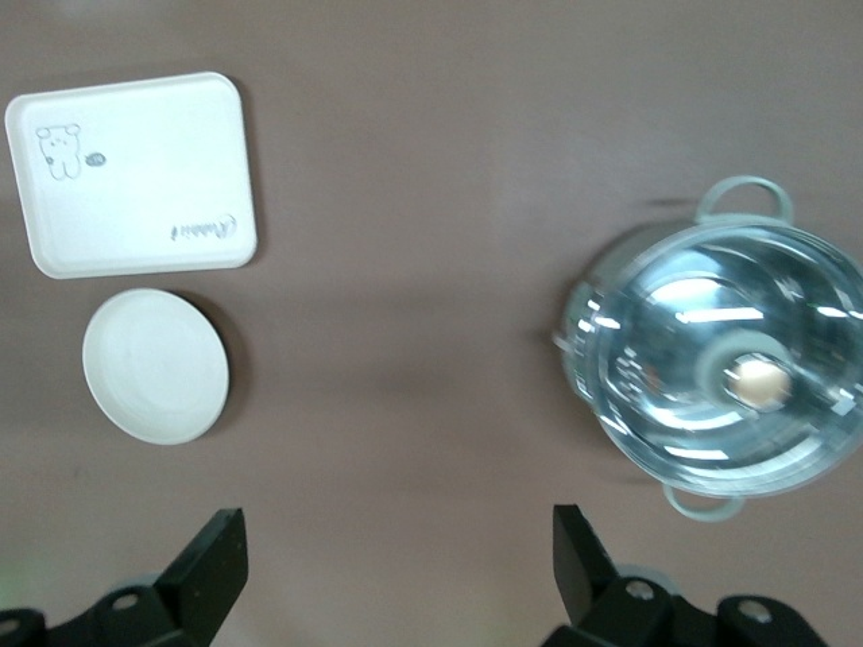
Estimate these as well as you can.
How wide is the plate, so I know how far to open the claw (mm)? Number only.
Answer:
202
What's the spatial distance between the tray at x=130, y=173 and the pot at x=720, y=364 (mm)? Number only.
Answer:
668
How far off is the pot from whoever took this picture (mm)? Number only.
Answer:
405
